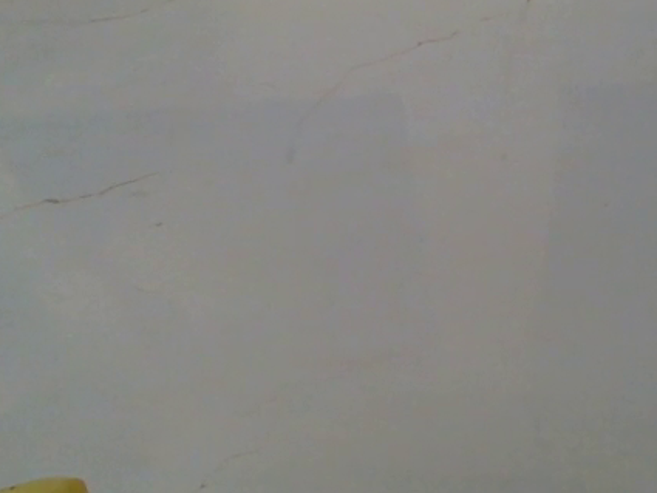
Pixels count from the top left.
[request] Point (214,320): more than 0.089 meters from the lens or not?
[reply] Yes.
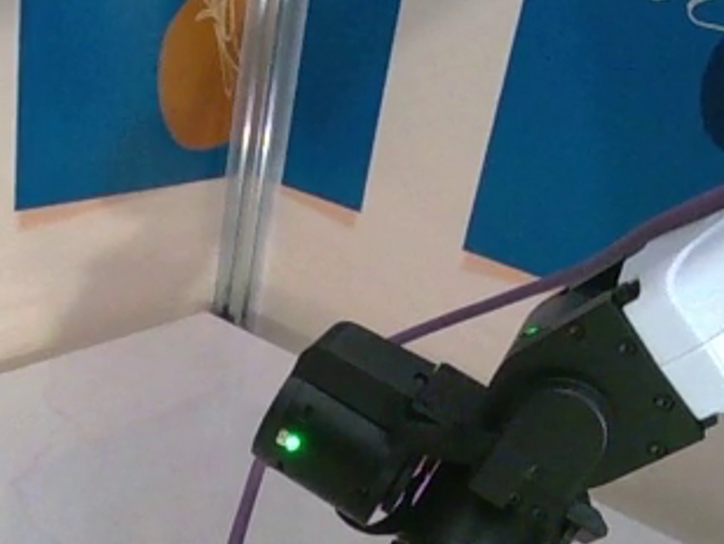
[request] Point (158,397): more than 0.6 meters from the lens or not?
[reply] Yes.
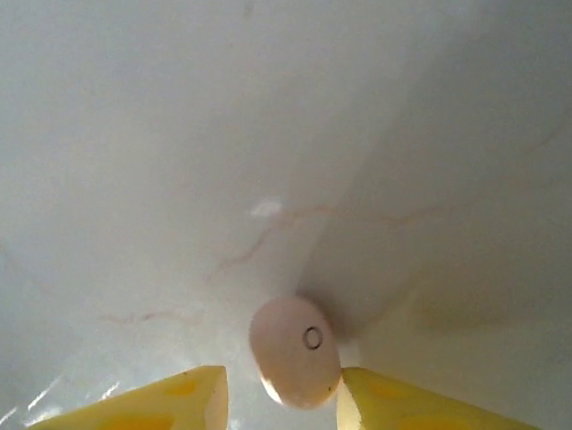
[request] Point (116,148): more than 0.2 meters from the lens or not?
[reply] No.
